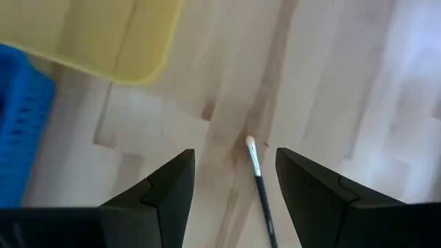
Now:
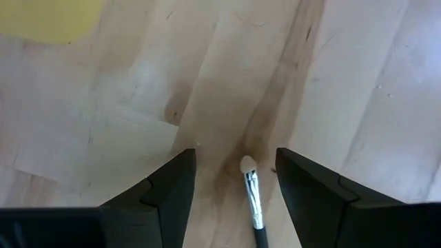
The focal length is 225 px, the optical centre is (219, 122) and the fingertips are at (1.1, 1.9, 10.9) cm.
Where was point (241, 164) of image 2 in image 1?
[246, 140]
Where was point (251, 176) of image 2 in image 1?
[252, 146]
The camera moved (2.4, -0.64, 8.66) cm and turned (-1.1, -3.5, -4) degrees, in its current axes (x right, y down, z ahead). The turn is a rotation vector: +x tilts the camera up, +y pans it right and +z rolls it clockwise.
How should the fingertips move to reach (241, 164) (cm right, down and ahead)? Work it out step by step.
Same point in image 1: (246, 140)
Lens distortion: small
Corrected for the turn = (246, 140) rotated by (1.1, 3.5, 4) degrees = (259, 138)
Parallax in y = 138 - 164 = -26 px
Pixels from centre = 138 - 122 = 16 px
Depth = (focal length · move down - pixels from centre · move ahead) / parallax = (225 · (-0.64) - 16 · 8.66) / (-26) = (-144 - 138.56) / (-26) = -282.56 / (-26) = 10.9 cm
Right of the camera = (x - centre x) · depth / focal length = (241 - 219) · 10.9 / 225 = 1.1 cm
Down from the camera = (y - centre y) · depth / focal length = (164 - 122) · 10.9 / 225 = 2.0 cm
Offset = (right, down, depth) - fingertips = (1.1, 2.0, 10.9) - (1.1, 1.9, 10.9) = (0.0, 0.1, 0.0) cm
Would closing now pinch that exact spot? yes
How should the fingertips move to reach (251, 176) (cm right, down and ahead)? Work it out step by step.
Same point in image 1: (252, 146)
Lens distortion: small
Corrected for the turn = (252, 146) rotated by (1.1, 3.5, 4) degrees = (264, 145)
Parallax in y = 145 - 176 = -31 px
Pixels from centre = 145 - 122 = 23 px
Depth = (focal length · move down - pixels from centre · move ahead) / parallax = (225 · (-0.64) - 23 · 8.66) / (-31) = (-144 - 199.18) / (-31) = -343.18 / (-31) = 11.1 cm
Right of the camera = (x - centre x) · depth / focal length = (251 - 219) · 11.1 / 225 = 1.6 cm
Down from the camera = (y - centre y) · depth / focal length = (176 - 122) · 11.1 / 225 = 2.7 cm
Offset = (right, down, depth) - fingertips = (1.6, 2.7, 11.1) - (1.1, 1.9, 10.9) = (0.5, 0.8, 0.2) cm
Would closing now pinch that exact spot? yes
